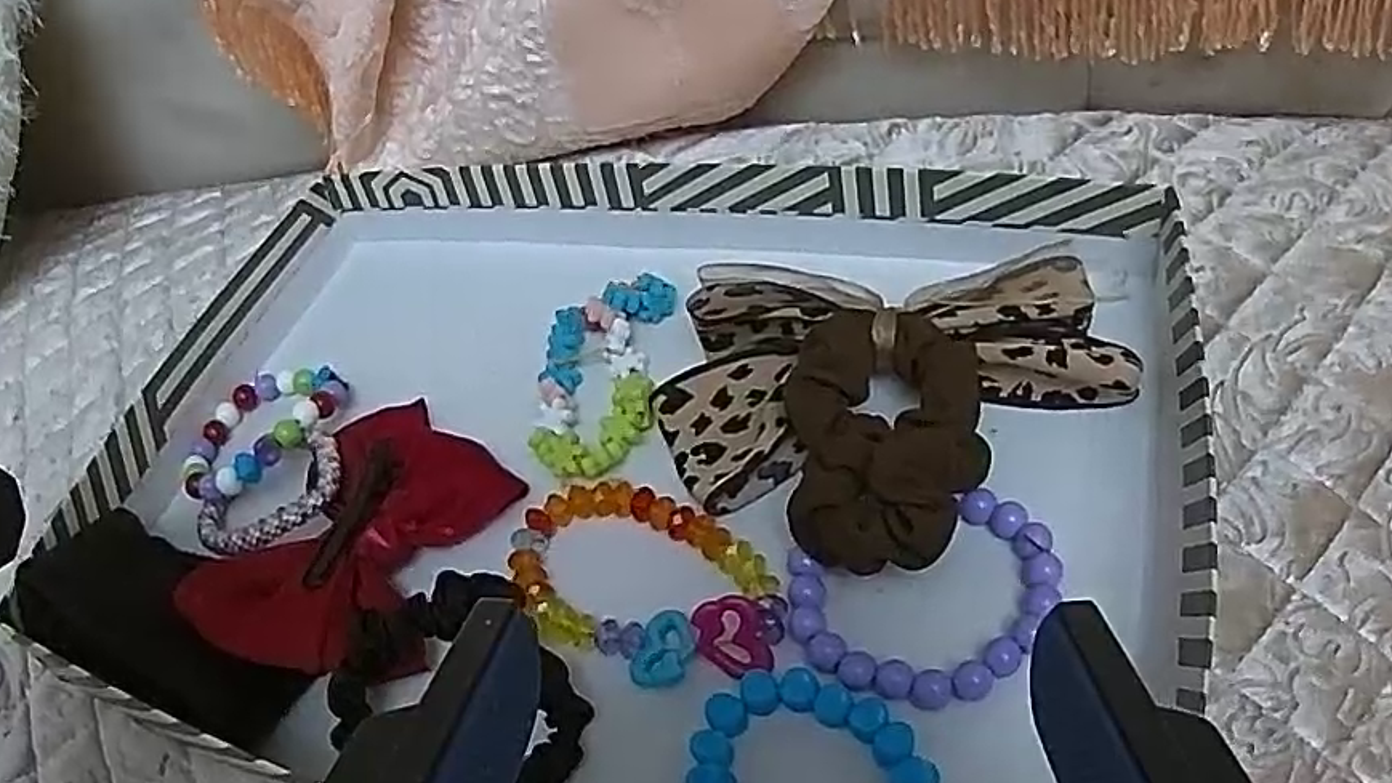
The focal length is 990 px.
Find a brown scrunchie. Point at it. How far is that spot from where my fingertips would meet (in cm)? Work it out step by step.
Where the fingertips would meet: pixel (778, 643), depth ≈ 12.9 cm
Brown scrunchie: pixel (872, 503), depth ≈ 23.3 cm
Ahead = object depth - fingertip depth = 23.3 - 12.9 = 10.4 cm
Right of the fingertips ≈ 2.3 cm
Down from the fingertips ≈ -0.5 cm
Distance = √(ahead² + right² + down²) = √(10.4² + 2.3² + (-0.5)²) = 10.7 cm
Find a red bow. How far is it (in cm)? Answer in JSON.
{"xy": [418, 489], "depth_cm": 27.4}
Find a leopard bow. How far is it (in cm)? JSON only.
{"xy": [1022, 314], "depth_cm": 27.2}
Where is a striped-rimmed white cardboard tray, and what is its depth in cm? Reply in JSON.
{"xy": [418, 279], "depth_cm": 37.1}
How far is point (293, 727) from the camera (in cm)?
23.1
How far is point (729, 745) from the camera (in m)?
0.215
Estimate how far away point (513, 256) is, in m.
0.369
